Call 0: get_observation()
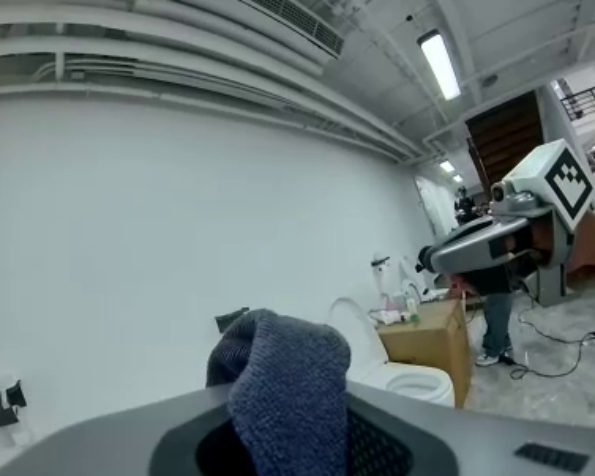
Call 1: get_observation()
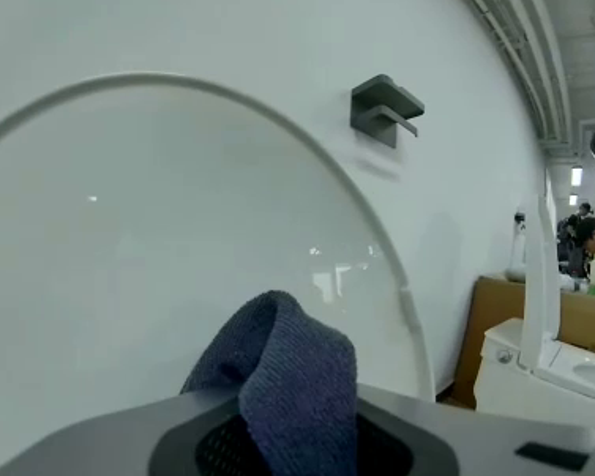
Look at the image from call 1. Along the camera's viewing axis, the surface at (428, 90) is 27.6 inches out.
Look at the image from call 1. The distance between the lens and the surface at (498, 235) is 44.9 inches.
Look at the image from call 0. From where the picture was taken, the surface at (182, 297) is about 42.7 inches away.
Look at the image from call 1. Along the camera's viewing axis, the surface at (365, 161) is 21.4 inches out.
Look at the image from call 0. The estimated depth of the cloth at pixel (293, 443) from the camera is 2.1 inches.
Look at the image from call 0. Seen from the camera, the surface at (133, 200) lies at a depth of 41.9 inches.
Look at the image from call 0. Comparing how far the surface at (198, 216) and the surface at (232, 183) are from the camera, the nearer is the surface at (198, 216).
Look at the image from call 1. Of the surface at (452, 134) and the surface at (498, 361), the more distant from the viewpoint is the surface at (452, 134).
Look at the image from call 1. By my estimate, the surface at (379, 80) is 17.7 inches from the camera.
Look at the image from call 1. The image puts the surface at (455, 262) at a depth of 32.4 inches.
